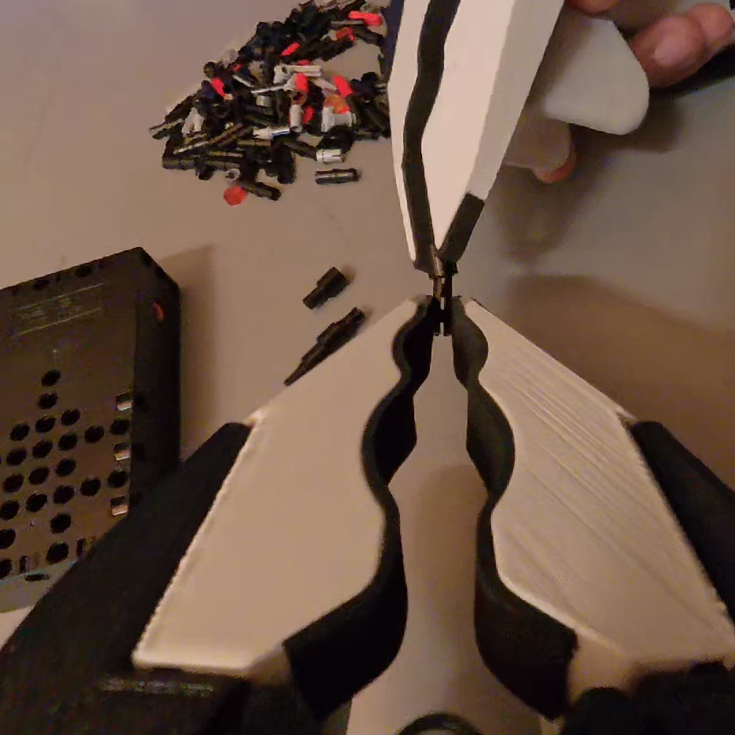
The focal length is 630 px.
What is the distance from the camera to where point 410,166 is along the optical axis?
0.160 m

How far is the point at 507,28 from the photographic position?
0.440 ft

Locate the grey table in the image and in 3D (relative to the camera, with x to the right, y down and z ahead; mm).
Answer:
(627,312), at (83, -17, 186)

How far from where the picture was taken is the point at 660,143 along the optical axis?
8.39 inches

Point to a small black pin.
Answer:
(440,294)

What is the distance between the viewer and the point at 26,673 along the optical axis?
67 millimetres

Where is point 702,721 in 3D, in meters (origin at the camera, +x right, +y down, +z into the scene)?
(0.032, 0.033, 0.056)

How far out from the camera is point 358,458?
0.089 meters

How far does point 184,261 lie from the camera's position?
0.254 metres

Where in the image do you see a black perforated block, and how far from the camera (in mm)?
(57,426), 198 mm

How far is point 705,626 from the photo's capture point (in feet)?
0.207

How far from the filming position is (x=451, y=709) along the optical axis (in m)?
0.151

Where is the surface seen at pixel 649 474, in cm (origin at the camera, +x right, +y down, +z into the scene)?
(4.0, 1.5, 8.2)
